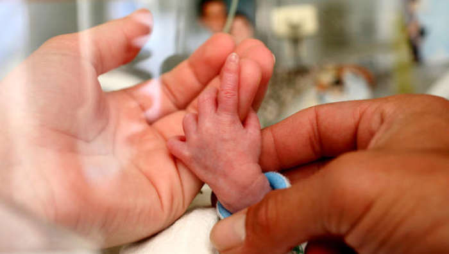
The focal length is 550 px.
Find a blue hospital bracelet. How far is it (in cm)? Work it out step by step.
Location: (273, 184)
Edge pixels: (218, 213), (285, 177)
Span in pixels = √((285 - 218)² + (213 - 177)²) = 76 px
Physical span ≈ 2.9 cm
Depth = focal length × physical span / span in pixels = 550 × 2.9 / 76 = 21.0 cm
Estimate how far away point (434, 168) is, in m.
0.16
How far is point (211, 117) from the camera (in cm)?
21.2
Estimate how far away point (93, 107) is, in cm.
22.0
